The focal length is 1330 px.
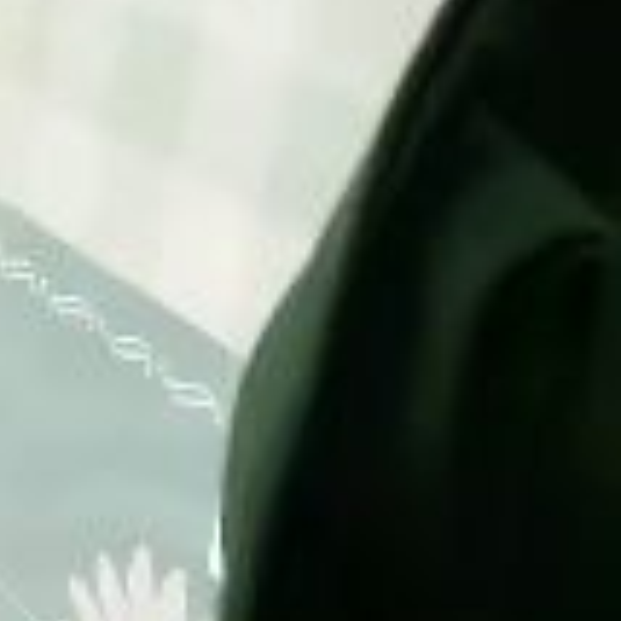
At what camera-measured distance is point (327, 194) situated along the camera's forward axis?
0.34 metres

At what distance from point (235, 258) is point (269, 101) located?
44mm

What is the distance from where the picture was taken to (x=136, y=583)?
0.41 m

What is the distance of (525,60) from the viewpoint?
27.6 centimetres

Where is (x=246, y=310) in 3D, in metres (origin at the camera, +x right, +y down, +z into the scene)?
(-0.017, 0.000, 0.364)

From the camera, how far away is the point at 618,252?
27.1cm

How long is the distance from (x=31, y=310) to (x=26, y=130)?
60 millimetres

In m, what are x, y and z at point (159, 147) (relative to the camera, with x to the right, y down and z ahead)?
(-0.044, -0.047, 0.388)

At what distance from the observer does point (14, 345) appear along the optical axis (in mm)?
460

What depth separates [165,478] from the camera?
0.40 metres

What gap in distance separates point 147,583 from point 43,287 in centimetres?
10.6

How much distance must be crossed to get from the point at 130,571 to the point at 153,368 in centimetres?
6.8

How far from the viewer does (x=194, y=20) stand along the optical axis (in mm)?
372

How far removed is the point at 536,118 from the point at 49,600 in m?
0.27

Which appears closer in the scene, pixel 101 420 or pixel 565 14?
pixel 565 14

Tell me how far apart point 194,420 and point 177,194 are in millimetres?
65

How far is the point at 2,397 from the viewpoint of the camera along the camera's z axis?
1.537 ft

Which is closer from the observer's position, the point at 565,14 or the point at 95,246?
the point at 565,14

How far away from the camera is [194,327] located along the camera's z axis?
1.253 ft

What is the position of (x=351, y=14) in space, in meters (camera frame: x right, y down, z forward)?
(0.010, -0.071, 0.326)
